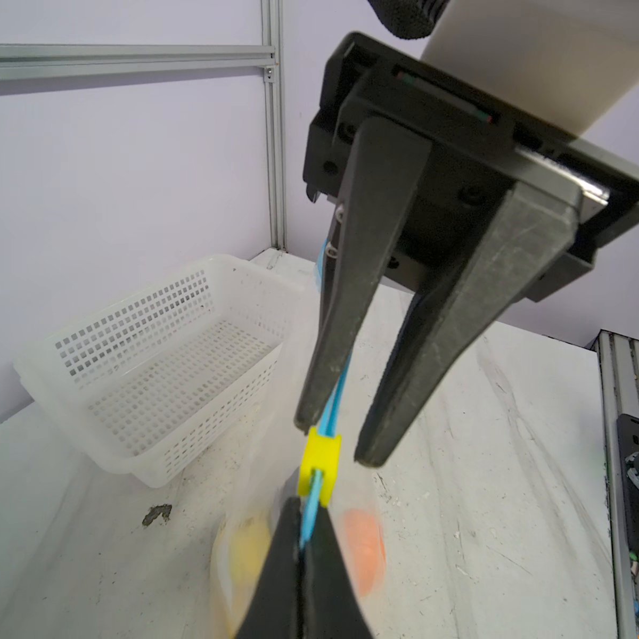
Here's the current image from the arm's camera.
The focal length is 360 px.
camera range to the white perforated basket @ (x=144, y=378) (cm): 55.3
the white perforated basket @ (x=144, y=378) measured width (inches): 13.9
